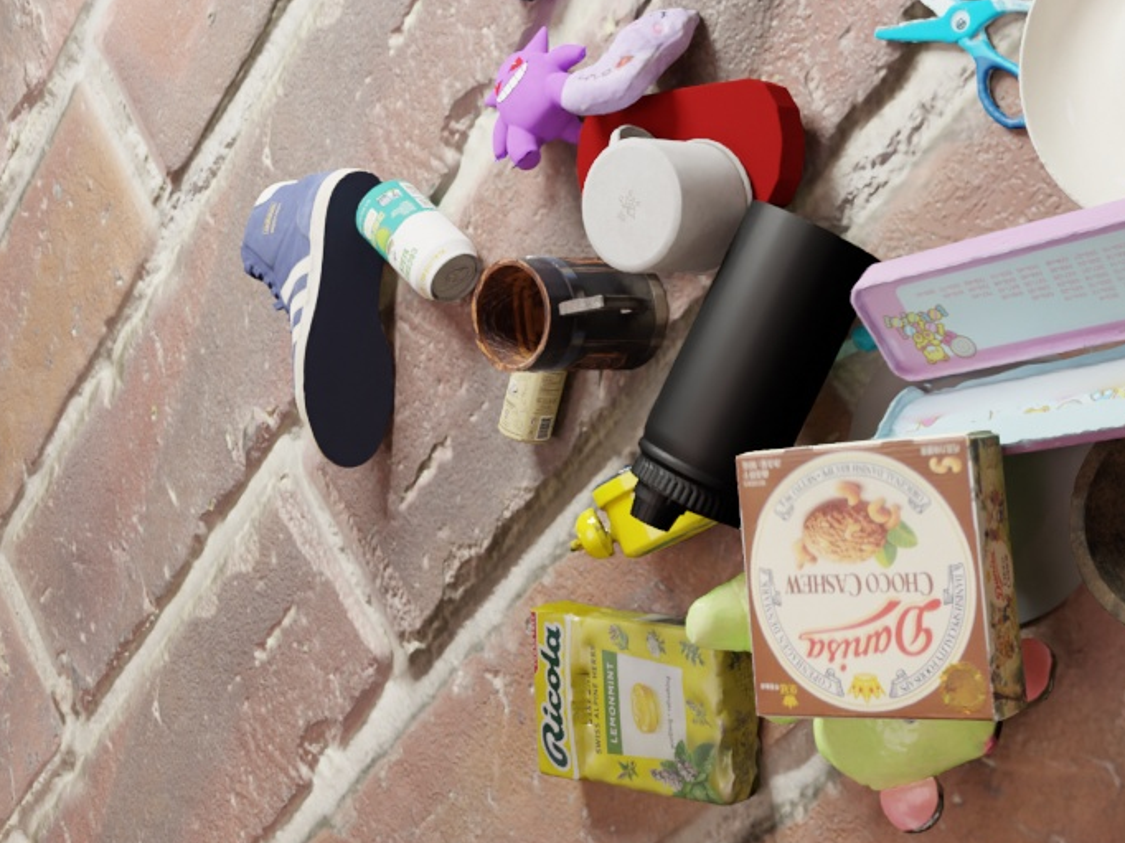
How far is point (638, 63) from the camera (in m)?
0.964
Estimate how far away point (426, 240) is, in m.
1.116
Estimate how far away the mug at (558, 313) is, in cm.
99.8
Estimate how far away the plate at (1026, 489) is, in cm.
87.9
